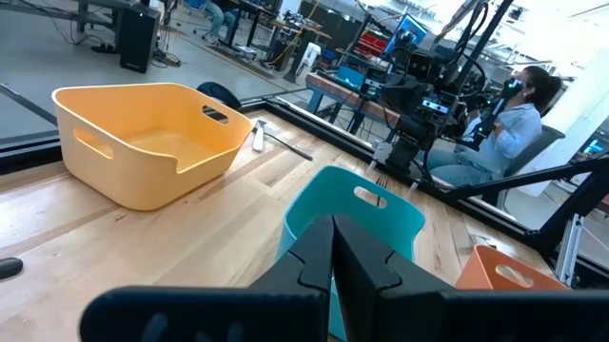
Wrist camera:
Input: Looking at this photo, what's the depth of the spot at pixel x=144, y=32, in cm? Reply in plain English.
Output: The spot at pixel x=144, y=32 has a depth from the camera of 295.9 centimetres.
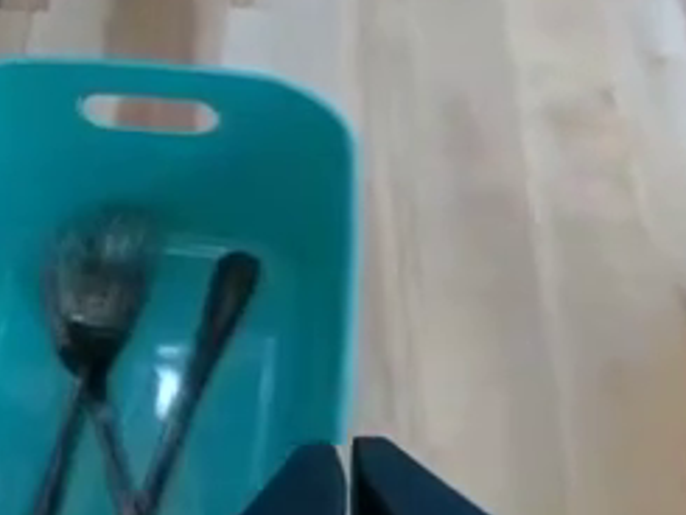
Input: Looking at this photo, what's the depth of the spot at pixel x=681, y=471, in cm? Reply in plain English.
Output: The spot at pixel x=681, y=471 has a depth from the camera of 32.2 centimetres.
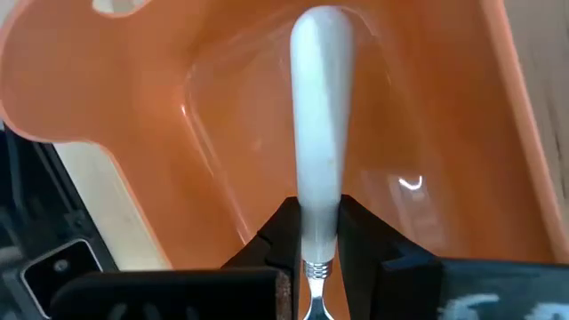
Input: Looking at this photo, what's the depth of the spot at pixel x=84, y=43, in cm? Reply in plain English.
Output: The spot at pixel x=84, y=43 has a depth from the camera of 10.1 centimetres.
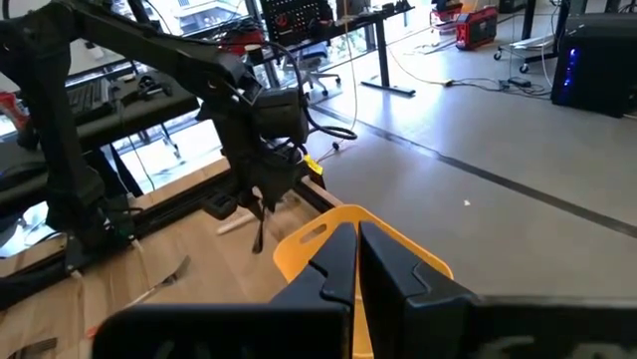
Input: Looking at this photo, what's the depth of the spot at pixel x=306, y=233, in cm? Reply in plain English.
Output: The spot at pixel x=306, y=233 has a depth from the camera of 46.1 centimetres.
